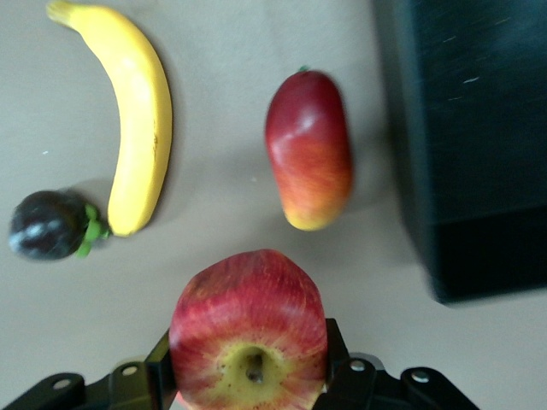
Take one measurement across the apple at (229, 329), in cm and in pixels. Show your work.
Physical size ≈ 6.2 cm
Edges: (169, 329), (326, 329)
Size in the image = 326 − 169 = 157 px
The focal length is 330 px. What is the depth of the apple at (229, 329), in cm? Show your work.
Depth = focal length × physical size ÷ size in the image = 330 × 6.2 ÷ 157 = 13.0 cm
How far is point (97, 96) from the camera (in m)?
0.279
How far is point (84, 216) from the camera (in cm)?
29.7
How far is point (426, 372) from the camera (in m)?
0.104
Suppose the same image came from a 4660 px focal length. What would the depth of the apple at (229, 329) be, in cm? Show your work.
Depth = focal length × physical size ÷ size in the image = 4660 × 6.2 ÷ 157 = 184.0 cm
